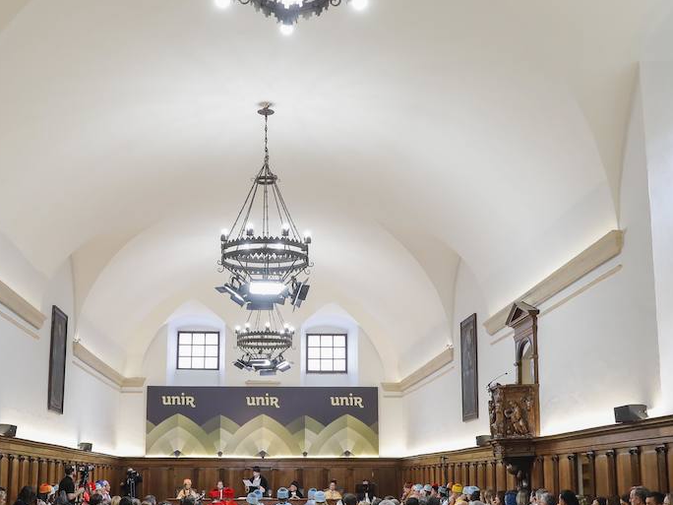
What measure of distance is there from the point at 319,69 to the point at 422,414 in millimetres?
13996

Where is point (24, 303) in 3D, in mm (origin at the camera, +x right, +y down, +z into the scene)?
(-5229, 857, 16227)

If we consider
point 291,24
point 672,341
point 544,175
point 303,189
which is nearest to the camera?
point 291,24

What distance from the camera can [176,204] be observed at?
19.3m

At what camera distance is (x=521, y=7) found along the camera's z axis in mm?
10816

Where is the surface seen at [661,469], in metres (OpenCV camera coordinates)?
(3.42, 2.28, 10.39)

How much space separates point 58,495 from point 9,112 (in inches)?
233

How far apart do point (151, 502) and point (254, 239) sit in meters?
4.83

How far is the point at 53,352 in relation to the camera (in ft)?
63.3

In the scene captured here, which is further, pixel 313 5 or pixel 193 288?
pixel 193 288

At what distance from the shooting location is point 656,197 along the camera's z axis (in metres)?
11.0

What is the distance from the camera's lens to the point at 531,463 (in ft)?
48.9

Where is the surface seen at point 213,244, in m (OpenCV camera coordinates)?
(-2.97, -0.18, 23.49)

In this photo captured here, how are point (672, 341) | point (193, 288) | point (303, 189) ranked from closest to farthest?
point (672, 341) < point (303, 189) < point (193, 288)

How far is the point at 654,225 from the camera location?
11.0m

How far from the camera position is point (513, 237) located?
622 inches

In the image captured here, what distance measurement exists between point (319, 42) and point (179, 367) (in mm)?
18116

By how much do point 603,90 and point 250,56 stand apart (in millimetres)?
4586

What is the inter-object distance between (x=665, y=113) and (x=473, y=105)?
2.93m

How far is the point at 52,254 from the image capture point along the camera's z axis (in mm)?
17315

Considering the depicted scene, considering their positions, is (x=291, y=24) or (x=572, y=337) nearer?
(x=291, y=24)

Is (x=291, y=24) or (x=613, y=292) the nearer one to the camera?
(x=291, y=24)

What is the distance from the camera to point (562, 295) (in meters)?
14.2
